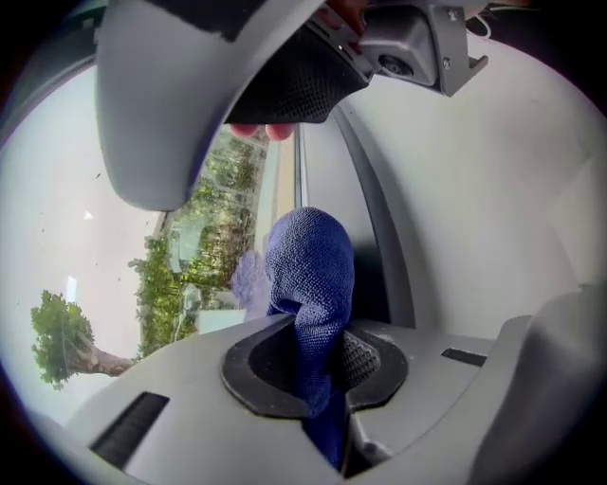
Depth ordering question: the spot at pixel (288, 308) in front of the spot at pixel (385, 333) relative to the camera? No.
What distance is there between the blue cloth @ (309, 266) and the spot at pixel (327, 244)? The distance is about 16 millimetres.
How far back from the lens is the blue cloth @ (309, 266)? I'd estimate 77 millimetres.
how far is it the spot at pixel (303, 230) to the spot at pixel (304, 368) About 92 millimetres apart.
Say the depth of the spot at pixel (278, 340). It's 72 millimetres away.
Camera-to-spot at pixel (327, 244) range? That's 80 millimetres.
